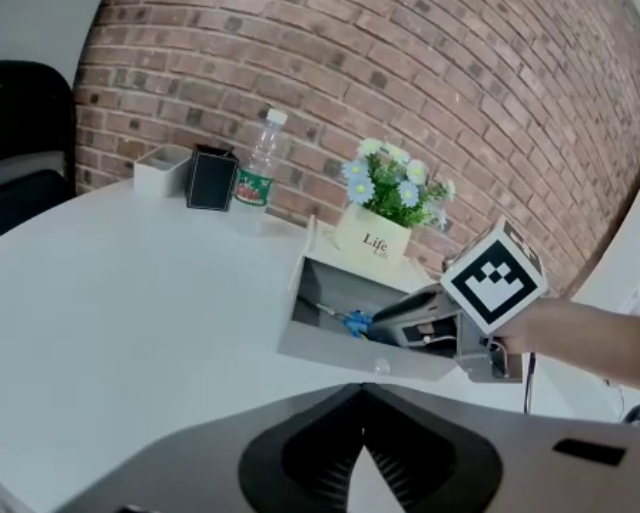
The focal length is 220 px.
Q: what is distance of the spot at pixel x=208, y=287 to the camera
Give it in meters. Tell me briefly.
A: In camera coordinates, the spot at pixel x=208, y=287 has a depth of 0.273 m.
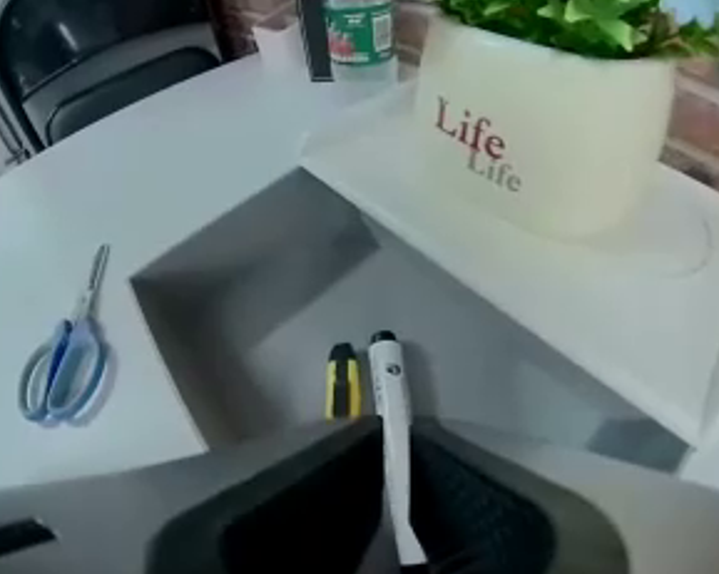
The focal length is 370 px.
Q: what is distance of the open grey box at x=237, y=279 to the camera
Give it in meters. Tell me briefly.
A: In camera coordinates, the open grey box at x=237, y=279 has a depth of 0.236 m.
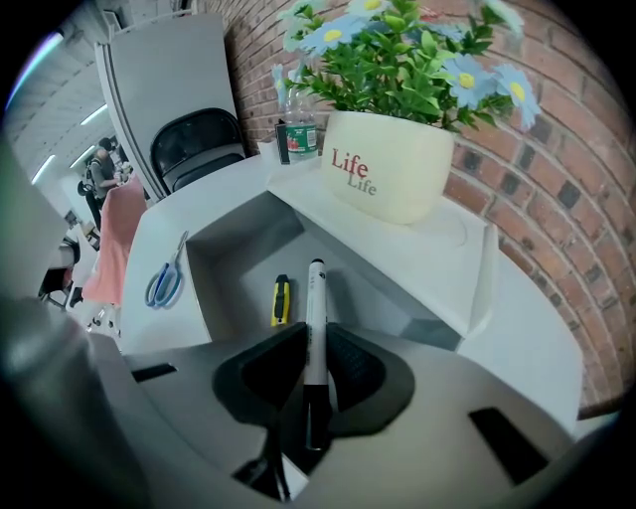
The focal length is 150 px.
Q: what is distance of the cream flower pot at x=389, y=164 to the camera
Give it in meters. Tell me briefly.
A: In camera coordinates, the cream flower pot at x=389, y=164 has a depth of 0.089 m.
